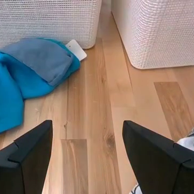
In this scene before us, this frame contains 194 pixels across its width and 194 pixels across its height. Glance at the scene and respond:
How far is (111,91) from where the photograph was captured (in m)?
0.332

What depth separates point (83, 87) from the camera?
0.335 metres

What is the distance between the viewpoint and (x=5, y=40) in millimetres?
360

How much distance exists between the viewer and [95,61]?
379mm

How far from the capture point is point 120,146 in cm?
27.0

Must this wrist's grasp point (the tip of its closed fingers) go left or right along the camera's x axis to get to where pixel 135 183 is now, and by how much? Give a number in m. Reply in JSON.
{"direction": "right", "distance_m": 0.056}

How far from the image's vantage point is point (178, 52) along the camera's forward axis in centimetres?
33.7

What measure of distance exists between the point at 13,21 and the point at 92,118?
24.3 centimetres

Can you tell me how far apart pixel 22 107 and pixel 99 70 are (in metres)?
0.170

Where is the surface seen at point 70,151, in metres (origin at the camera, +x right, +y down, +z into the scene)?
(-0.040, 0.082, 0.258)

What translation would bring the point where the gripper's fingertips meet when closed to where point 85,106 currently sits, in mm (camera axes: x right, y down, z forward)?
(-15, -3, 199)

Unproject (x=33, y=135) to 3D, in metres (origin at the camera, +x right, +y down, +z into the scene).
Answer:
(-0.030, 0.018, 0.079)

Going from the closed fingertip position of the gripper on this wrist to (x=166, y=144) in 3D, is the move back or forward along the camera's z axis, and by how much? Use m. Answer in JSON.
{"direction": "back", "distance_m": 0.033}

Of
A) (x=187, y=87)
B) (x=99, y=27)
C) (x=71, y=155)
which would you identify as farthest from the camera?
(x=99, y=27)

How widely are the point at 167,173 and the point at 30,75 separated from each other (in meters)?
0.279

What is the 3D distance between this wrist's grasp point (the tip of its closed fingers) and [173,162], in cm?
5.5

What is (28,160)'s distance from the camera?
0.061m

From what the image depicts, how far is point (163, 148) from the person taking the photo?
0.238 feet

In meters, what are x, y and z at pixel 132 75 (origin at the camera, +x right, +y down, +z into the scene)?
(0.070, -0.044, 0.362)

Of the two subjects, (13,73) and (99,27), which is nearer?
(13,73)

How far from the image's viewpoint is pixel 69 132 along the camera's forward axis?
0.277m

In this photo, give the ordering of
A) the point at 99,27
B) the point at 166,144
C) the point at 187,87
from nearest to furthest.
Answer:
the point at 166,144 → the point at 187,87 → the point at 99,27

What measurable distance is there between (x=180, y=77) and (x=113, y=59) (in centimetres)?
13.6

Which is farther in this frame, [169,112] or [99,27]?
[99,27]

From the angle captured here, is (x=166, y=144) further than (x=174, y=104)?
No

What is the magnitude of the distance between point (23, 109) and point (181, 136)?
0.862 ft
